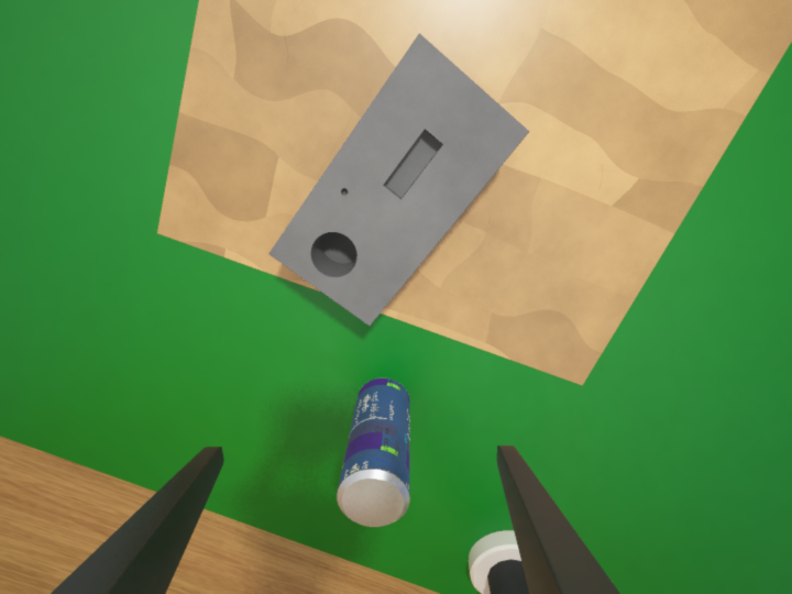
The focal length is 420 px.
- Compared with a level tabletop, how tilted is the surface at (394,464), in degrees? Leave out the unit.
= 90
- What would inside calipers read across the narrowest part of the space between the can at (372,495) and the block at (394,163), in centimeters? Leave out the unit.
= 8
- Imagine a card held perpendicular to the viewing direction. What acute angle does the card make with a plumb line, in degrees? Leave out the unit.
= 70
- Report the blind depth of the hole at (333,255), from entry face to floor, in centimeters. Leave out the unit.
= 4
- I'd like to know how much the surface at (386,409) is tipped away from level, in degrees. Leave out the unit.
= 90
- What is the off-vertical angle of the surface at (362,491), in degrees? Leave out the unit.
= 90
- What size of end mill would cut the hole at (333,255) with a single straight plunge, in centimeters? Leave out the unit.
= 3
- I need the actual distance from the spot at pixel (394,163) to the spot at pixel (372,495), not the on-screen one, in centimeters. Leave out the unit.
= 23
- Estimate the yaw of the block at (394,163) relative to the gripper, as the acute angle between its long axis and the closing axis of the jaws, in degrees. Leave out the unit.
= 52
